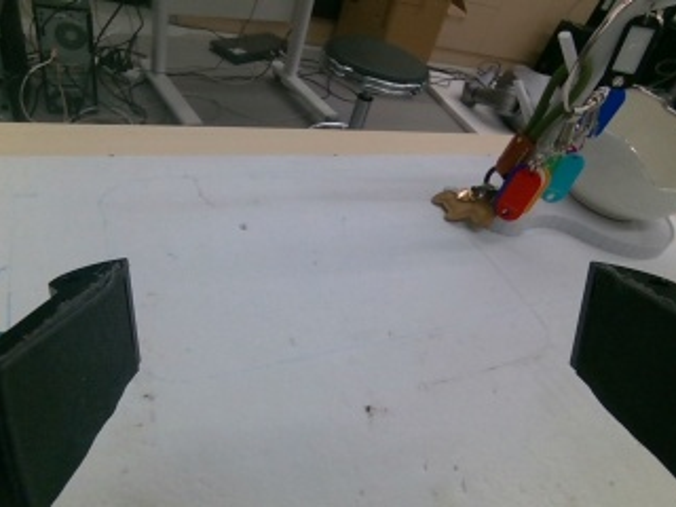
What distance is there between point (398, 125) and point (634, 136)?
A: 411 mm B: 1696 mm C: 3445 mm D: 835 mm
B
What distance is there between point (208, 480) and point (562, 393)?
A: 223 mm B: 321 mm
A
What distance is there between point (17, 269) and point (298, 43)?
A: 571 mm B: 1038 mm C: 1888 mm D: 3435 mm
C
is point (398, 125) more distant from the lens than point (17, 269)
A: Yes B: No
A
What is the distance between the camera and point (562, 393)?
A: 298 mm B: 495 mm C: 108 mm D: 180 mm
A
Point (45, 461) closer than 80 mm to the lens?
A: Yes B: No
A
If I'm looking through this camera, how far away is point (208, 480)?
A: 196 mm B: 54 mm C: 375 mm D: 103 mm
A
